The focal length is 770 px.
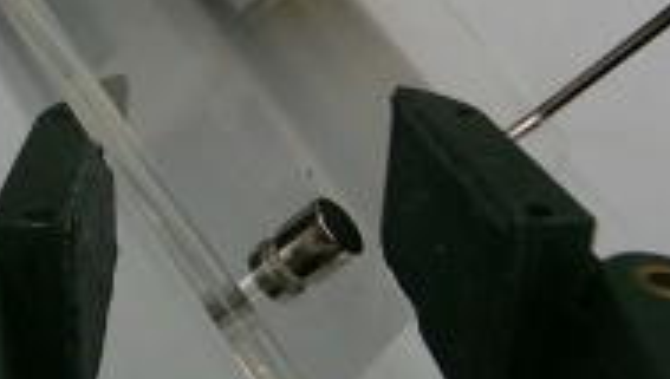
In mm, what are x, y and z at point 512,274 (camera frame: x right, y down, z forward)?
(16, 8, 77)

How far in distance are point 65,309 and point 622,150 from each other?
29.4 cm

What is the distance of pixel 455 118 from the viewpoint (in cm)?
9.7

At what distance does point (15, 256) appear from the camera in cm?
6.9

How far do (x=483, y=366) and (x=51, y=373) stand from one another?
0.139 ft

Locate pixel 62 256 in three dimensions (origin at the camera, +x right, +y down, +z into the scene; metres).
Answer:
(-0.025, 0.006, 0.070)

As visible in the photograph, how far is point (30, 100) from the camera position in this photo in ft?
0.611

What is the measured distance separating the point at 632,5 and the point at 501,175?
0.375m

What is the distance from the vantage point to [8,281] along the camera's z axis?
70 mm

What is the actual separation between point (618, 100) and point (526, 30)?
0.049m

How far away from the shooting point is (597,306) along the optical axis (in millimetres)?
74

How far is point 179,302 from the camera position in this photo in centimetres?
18.0

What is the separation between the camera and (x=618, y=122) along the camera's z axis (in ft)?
1.121

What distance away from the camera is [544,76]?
329mm

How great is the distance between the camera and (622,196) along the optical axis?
0.311 m

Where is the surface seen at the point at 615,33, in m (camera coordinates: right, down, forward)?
(0.130, -0.075, 0.390)
